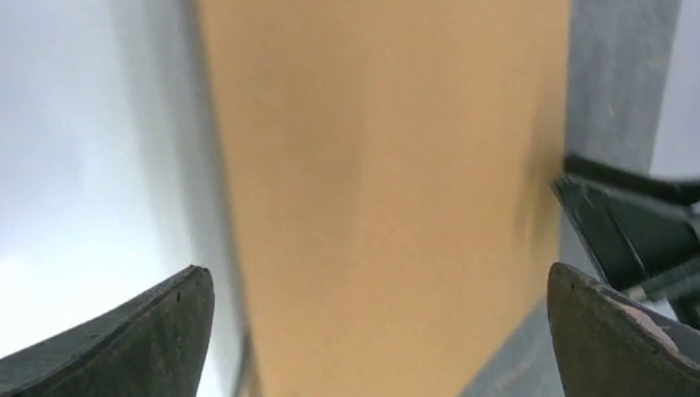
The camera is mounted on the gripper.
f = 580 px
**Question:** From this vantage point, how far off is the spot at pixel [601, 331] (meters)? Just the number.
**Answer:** 0.108

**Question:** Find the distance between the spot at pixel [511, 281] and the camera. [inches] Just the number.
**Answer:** 15.4

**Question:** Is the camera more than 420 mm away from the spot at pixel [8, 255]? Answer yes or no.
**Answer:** No

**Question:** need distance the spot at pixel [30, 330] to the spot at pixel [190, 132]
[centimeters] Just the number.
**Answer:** 7.9

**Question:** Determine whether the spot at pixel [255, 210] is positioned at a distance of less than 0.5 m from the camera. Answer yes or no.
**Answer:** Yes

